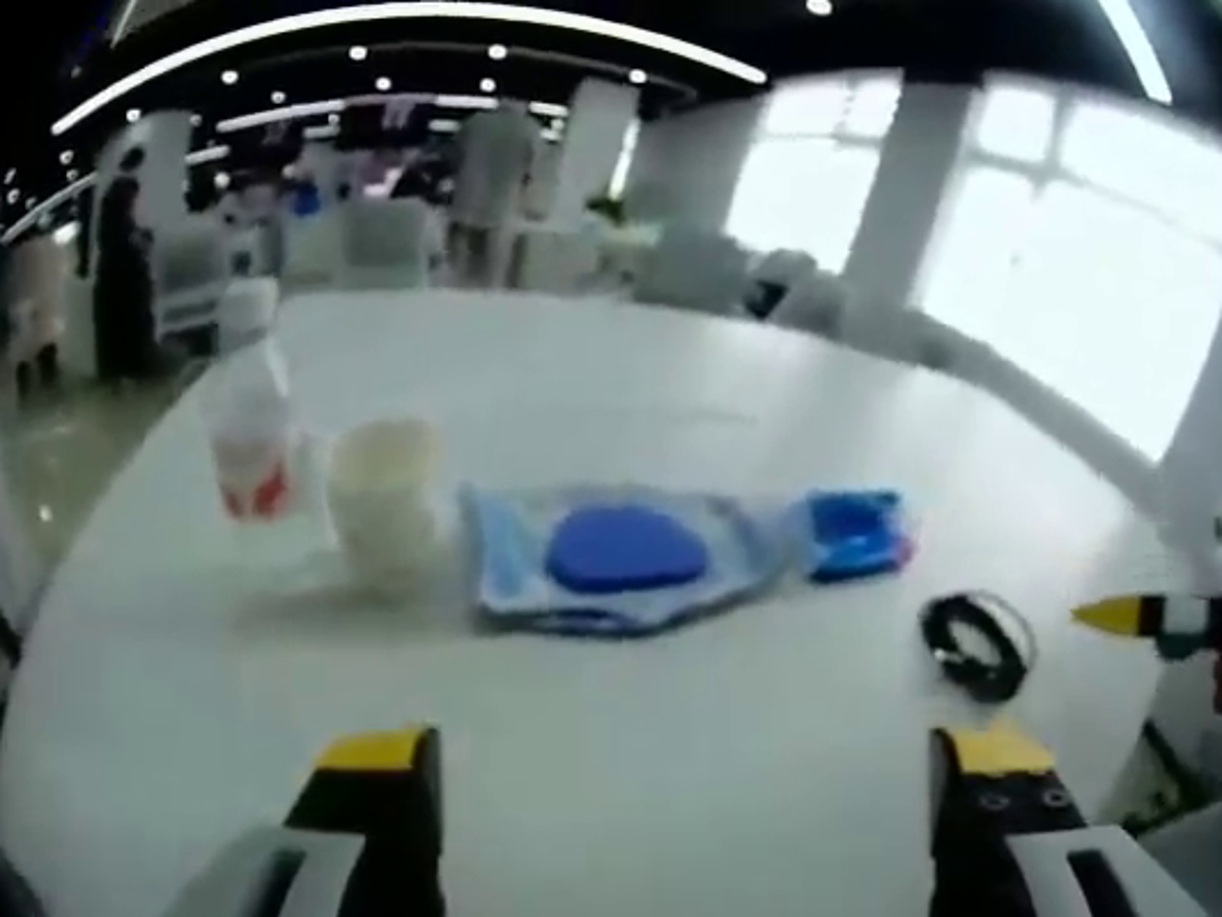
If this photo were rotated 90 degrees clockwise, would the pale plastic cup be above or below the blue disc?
above

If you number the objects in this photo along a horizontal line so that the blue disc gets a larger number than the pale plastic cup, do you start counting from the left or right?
left

